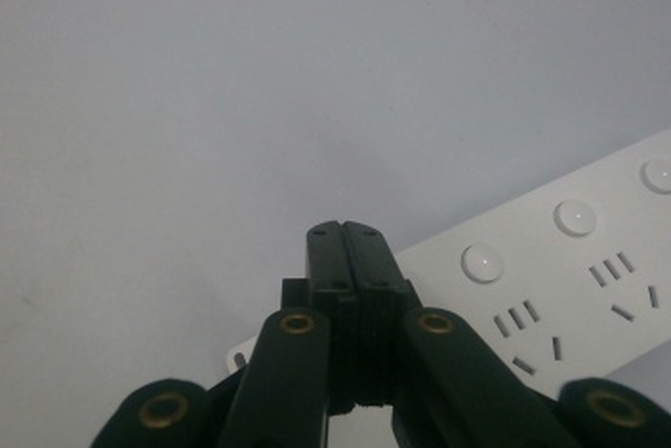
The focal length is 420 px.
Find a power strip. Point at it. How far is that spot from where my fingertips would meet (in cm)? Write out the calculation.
Where the fingertips would meet: pixel (329, 252), depth ≈ 11.2 cm
Power strip: pixel (565, 271), depth ≈ 14.9 cm
Forward = object depth - fingertip depth = 14.9 - 11.2 = 3.7 cm
Right of the fingertips ≈ 8.8 cm
Down from the fingertips ≈ 0.9 cm
Total distance = √(forward² + right² + down²) = √(3.7² + 8.8² + 0.9²) = 9.6 cm
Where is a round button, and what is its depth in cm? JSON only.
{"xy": [483, 265], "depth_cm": 14.9}
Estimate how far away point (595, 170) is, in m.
0.16
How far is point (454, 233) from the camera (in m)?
0.15
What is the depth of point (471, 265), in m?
0.15
